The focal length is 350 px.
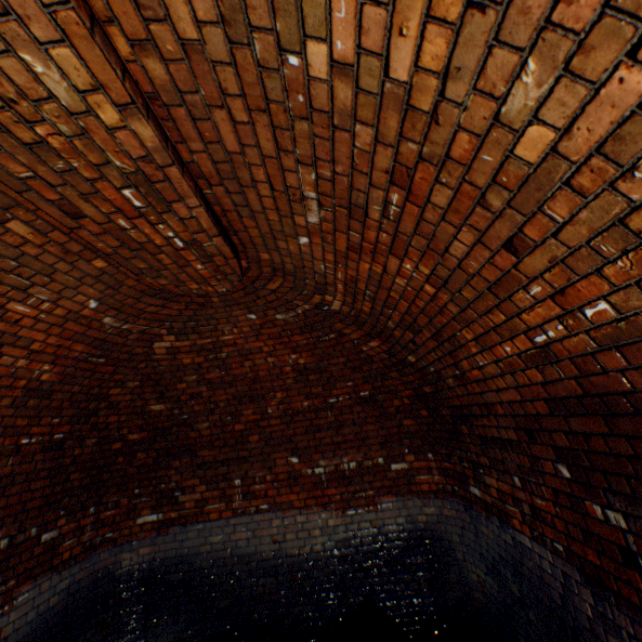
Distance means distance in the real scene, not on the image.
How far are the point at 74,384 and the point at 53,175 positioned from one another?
2.68m

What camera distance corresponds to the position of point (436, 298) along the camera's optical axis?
7.34 ft

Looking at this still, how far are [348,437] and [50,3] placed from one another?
4.69 m

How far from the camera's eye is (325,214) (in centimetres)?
206

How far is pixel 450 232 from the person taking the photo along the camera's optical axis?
5.29 feet

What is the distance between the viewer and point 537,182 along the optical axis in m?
1.13

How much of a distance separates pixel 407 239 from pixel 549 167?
858mm

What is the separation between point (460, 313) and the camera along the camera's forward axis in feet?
7.07

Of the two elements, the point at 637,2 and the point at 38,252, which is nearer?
the point at 637,2

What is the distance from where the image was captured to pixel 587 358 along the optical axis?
1.49m

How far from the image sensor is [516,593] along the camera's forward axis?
3099mm

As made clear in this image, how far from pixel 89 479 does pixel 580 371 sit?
508cm

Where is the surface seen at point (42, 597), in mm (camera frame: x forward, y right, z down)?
(3466, -2840, 2815)

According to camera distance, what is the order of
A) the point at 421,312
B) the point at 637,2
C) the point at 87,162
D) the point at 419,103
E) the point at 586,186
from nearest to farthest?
the point at 637,2
the point at 586,186
the point at 419,103
the point at 87,162
the point at 421,312

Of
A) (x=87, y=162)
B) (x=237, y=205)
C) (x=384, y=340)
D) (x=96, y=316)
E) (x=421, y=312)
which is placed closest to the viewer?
(x=87, y=162)

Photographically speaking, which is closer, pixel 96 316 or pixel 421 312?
pixel 421 312

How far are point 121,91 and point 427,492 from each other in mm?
4917

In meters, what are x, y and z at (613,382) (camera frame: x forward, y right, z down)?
(1.43, 1.18, 0.25)

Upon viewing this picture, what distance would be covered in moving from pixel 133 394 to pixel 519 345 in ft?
14.2

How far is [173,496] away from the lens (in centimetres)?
471

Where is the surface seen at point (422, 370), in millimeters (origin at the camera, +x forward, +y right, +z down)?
(3668, 1062, 523)

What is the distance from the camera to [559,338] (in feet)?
5.15

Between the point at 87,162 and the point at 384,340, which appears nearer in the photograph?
the point at 87,162
